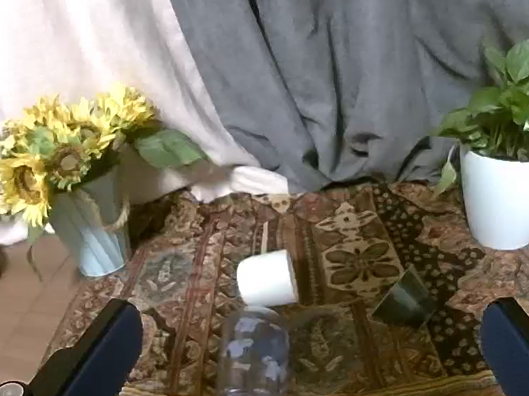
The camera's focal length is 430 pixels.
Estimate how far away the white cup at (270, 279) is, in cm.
50.9
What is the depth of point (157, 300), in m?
0.55
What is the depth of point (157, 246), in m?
0.67
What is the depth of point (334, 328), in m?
0.48
